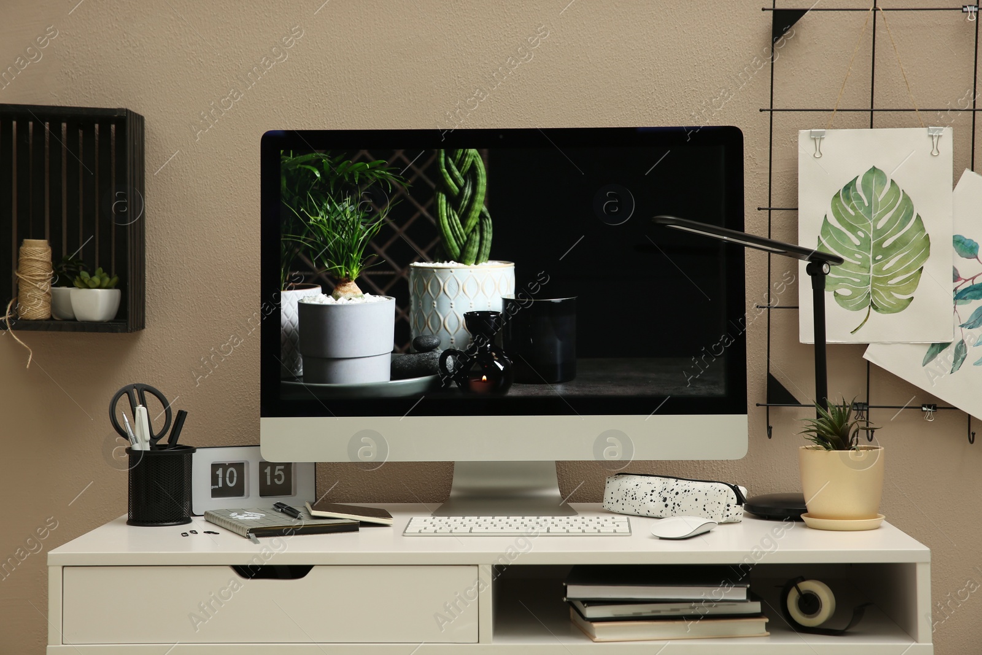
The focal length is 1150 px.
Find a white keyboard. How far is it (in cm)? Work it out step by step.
Position in the image: (518, 525)
Opposite edges: (402, 531), (628, 525)
Span in pixels = √((628 - 402)² + (531 - 525)²) = 226 px
Actual span ≈ 28.0 cm
Distance from the camera = focal length × actual span / span in pixels = 1150 × 28.0 / 226 = 142.5 cm
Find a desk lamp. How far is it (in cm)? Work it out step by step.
Position in the image: (817, 291)
Opposite edges: (764, 239), (803, 512)
Span in pixels = √((803 - 764)² + (512 - 239)²) = 276 px
Actual span ≈ 36.2 cm
Distance from the camera = focal length × actual span / span in pixels = 1150 × 36.2 / 276 = 150.8 cm
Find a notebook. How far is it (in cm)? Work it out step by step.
Position in the image: (670, 628)
Opposite edges: (577, 627), (766, 627)
Span in pixels = 766 - 577 = 189 px
Actual span ≈ 22.2 cm
Distance from the camera = focal length × actual span / span in pixels = 1150 × 22.2 / 189 = 135.1 cm
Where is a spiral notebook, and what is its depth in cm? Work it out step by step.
Position in the image: (275, 522)
Opposite edges: (204, 515), (358, 527)
Span in pixels = √((358 - 204)² + (527 - 515)²) = 154 px
Actual span ≈ 19.2 cm
Distance from the camera = focal length × actual span / span in pixels = 1150 × 19.2 / 154 = 143.4 cm
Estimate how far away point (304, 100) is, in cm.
175.2
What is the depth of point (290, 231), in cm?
154.5
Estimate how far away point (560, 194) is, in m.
1.542
